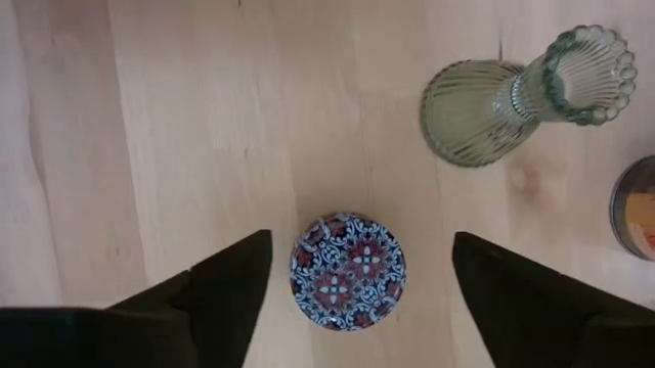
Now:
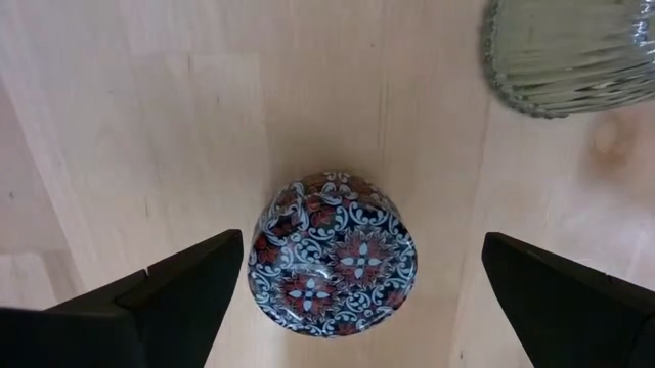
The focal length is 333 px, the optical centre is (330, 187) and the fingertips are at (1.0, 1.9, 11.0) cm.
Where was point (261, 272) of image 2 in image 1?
[300, 273]
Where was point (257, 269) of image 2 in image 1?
[297, 271]
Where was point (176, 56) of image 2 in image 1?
[238, 149]
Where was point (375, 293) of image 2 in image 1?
[379, 286]
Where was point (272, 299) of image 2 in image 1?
[308, 295]
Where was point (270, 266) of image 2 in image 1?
[306, 267]
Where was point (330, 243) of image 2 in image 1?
[344, 247]
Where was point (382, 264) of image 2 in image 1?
[381, 261]
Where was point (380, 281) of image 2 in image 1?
[381, 276]
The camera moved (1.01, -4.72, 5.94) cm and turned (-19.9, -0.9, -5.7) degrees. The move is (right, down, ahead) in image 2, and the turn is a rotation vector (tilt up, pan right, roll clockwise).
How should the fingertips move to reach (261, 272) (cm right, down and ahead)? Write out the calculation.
Same point in image 1: (300, 273)
Lens distortion: small
Without the rotation = (300, 273) rotated by (19.9, 0.9, 5.7) degrees = (304, 153)
Disparity in y = 153 − 272 = -119 px
Pixels from centre = 153 − 187 = -34 px
Depth = (focal length × move down − pixels from centre × move ahead) / disparity = (333 × (-4.72) − (-34) × 5.94) / (-119) = (-1571.76 − (-201.96)) / (-119) = -1369.8 / (-119) = 11.5 cm
Right of the camera = (x − centre x) × depth / focal length = (261 − 330) × 11.5 / 333 = -2.4 cm
Down from the camera = (y − centre y) × depth / focal length = (272 − 187) × 11.5 / 333 = 2.9 cm
Offset = (right, down, depth) − fingertips = (-2.4, 2.9, 11.5) − (1.0, 1.9, 11.0) = (-3.4, 1.0, 0.5) cm
Is that point where the fingertips would close? maybe
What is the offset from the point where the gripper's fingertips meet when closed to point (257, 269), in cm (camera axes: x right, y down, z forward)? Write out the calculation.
Same point in image 1: (297, 271)
Lens distortion: small
Without the rotation = (297, 271) rotated by (19.9, 0.9, 5.7) degrees = (301, 150)
Disparity in y = 150 − 269 = -119 px
Pixels from centre = 150 − 187 = -37 px
Depth = (focal length × move down − pixels from centre × move ahead) / disparity = (333 × (-4.72) − (-37) × 5.94) / (-119) = (-1571.76 − (-219.78)) / (-119) = -1351.98 / (-119) = 11.4 cm
Right of the camera = (x − centre x) × depth / focal length = (257 − 330) × 11.4 / 333 = -2.5 cm
Down from the camera = (y − centre y) × depth / focal length = (269 − 187) × 11.4 / 333 = 2.8 cm
Offset = (right, down, depth) − fingertips = (-2.5, 2.8, 11.4) − (1.0, 1.9, 11.0) = (-3.5, 0.9, 0.4) cm
Is that point where the fingertips would close? maybe
